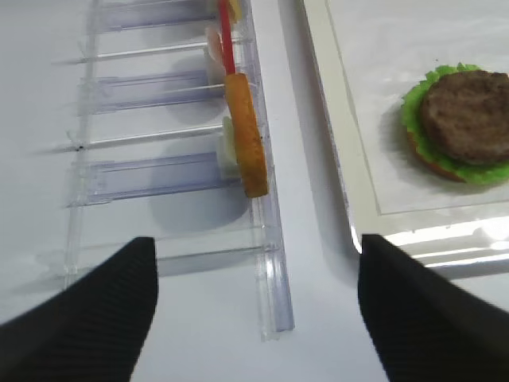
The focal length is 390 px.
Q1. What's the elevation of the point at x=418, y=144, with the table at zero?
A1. ~2.4 cm

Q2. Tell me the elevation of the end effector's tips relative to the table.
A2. ~20.0 cm

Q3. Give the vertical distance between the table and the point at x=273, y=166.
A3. ~0.0 cm

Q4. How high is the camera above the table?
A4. ~32.1 cm

